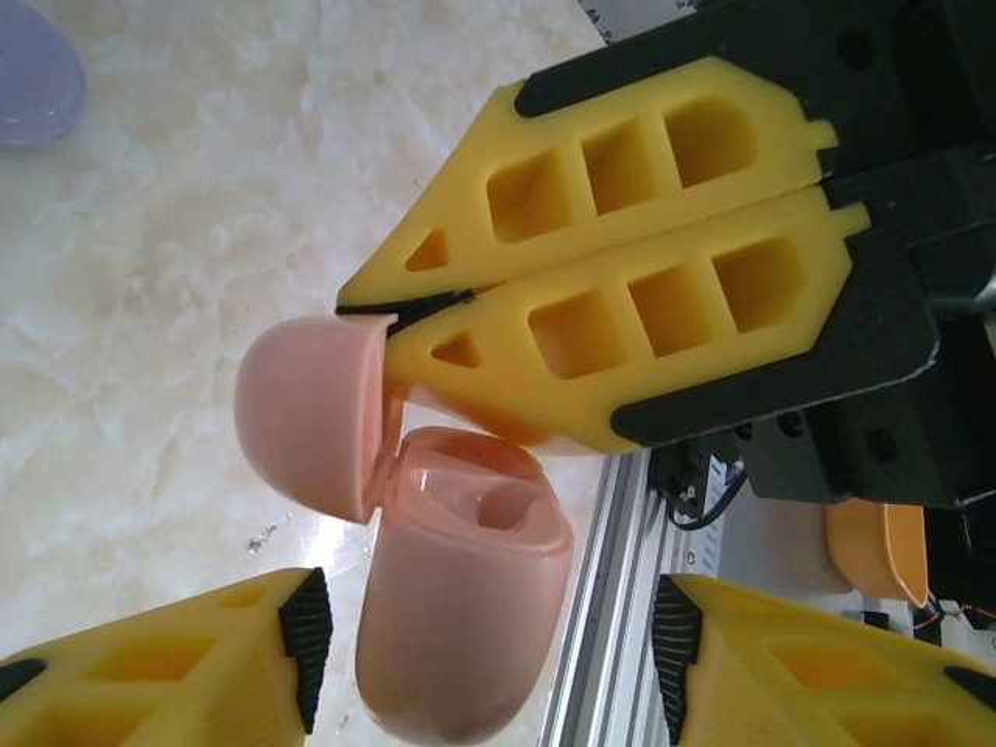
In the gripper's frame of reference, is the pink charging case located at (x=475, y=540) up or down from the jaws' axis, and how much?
up by 0.030 metres
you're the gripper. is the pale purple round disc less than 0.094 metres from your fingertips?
no
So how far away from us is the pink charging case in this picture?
0.062 metres
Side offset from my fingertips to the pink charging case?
left by 0.002 metres
